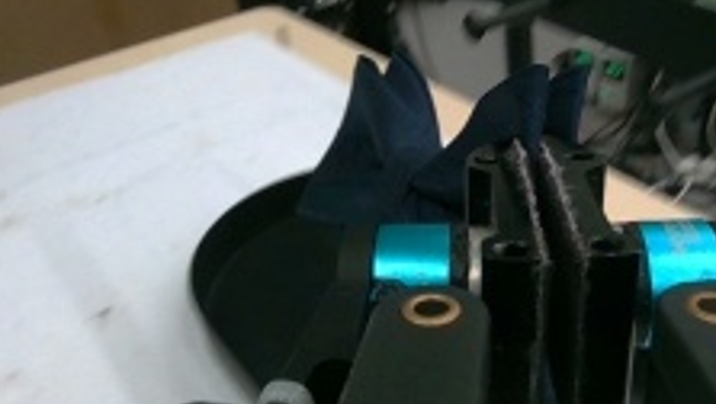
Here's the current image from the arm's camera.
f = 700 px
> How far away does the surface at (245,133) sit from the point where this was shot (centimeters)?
Around 54.0 centimeters.
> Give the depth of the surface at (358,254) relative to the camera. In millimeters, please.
Around 87 millimeters.
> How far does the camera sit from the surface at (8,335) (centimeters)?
Around 39.3 centimeters.
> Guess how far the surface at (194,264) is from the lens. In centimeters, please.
Around 37.4 centimeters.
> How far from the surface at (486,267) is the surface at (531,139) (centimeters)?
Around 3.2 centimeters.
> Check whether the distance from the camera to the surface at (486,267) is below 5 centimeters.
Nope.
